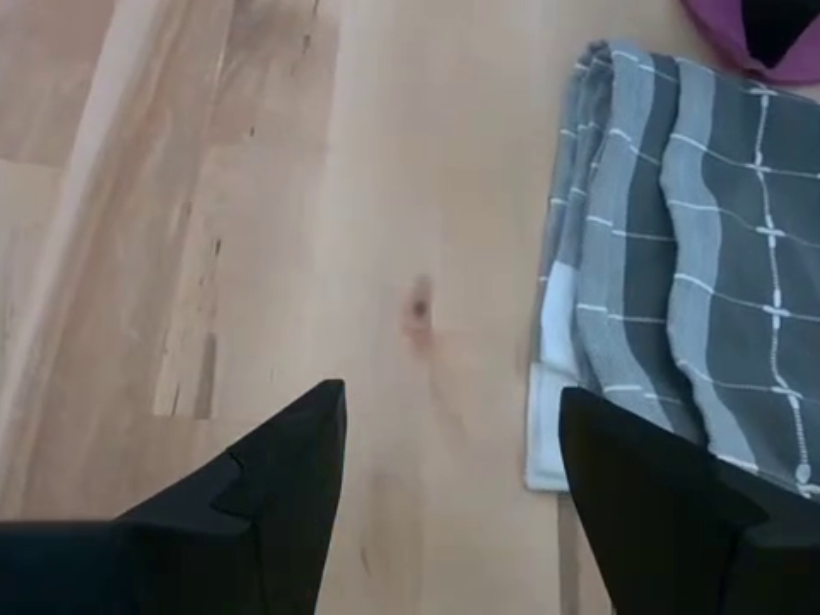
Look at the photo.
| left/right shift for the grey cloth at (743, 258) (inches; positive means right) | 4.6 |
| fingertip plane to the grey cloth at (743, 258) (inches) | 4.1 |
